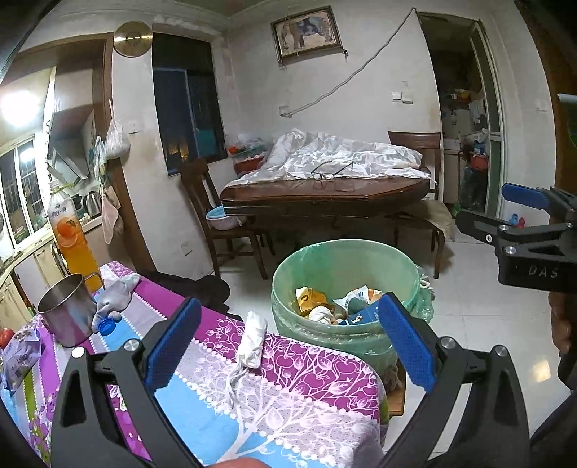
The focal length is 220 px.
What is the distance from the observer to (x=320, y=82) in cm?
159.0

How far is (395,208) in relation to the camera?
705mm

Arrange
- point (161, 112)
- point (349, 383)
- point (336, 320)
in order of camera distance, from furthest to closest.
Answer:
point (161, 112)
point (336, 320)
point (349, 383)

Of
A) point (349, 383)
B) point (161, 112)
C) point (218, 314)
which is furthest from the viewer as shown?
point (161, 112)

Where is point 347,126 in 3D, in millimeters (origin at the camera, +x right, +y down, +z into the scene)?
(485, -963, 1694)

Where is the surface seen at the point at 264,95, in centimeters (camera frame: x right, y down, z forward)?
(-26.4, -140.8, 184.7)

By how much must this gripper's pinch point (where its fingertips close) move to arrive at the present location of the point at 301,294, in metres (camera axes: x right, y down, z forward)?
(0.021, 0.078, 0.298)

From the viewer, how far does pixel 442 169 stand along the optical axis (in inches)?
59.64

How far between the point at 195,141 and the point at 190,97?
44.7 cm

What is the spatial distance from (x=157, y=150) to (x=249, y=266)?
120.6 centimetres

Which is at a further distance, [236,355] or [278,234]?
[278,234]

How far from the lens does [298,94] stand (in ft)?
5.65

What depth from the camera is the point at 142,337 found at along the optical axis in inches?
10.39

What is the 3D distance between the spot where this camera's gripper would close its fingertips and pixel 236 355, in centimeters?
14.3

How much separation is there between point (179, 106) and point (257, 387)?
201.0cm

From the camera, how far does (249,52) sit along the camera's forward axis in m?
1.66

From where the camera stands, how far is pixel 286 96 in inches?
69.74

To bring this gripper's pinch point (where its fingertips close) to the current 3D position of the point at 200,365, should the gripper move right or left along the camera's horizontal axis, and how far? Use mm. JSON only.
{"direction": "left", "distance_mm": 110}

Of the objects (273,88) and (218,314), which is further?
(273,88)

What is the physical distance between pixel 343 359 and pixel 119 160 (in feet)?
5.02

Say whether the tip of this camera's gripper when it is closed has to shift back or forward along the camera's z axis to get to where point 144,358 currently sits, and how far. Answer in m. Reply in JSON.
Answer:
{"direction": "back", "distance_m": 0.074}

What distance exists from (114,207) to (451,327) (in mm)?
2131

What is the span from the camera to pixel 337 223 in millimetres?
899

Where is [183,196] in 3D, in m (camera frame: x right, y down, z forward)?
(-0.831, -0.321, 1.555)

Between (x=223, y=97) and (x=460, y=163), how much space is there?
2.93 m

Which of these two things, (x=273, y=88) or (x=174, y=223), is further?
(x=273, y=88)

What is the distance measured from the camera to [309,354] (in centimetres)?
23.0
